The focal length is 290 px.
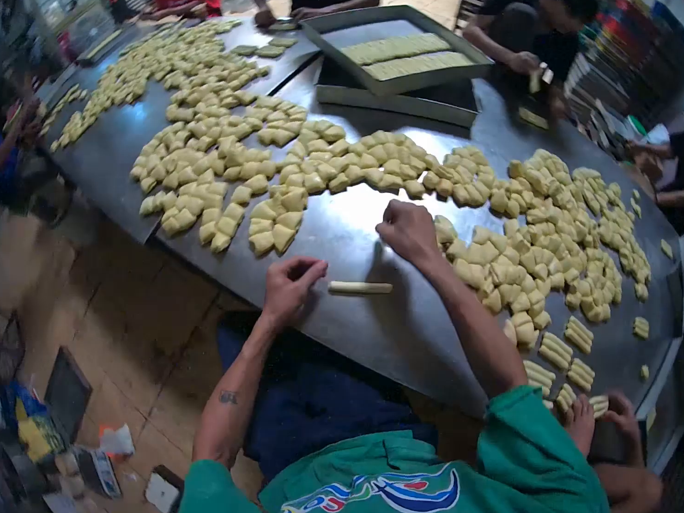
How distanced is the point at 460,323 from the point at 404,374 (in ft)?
0.49

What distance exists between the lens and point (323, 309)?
0.48 m

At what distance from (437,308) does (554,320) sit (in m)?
0.28

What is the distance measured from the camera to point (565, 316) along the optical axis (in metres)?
0.46

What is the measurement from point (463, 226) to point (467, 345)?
10.28 inches

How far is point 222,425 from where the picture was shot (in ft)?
1.03

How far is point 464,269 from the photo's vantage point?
0.49m

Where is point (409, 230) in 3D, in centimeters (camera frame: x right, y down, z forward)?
(9.1, -3.5, 37.5)

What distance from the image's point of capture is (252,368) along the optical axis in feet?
1.20

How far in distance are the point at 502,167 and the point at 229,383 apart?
0.75 m

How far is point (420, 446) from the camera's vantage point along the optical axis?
38.9 cm

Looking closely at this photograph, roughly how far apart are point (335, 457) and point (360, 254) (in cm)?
36.0

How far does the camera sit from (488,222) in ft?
1.76

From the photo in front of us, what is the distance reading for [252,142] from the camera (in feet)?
1.93

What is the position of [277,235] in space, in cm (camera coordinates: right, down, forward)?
(-11.5, -3.7, 49.6)

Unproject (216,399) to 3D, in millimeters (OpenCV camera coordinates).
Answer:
(-175, 200, 334)

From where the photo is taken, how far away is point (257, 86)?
654 millimetres
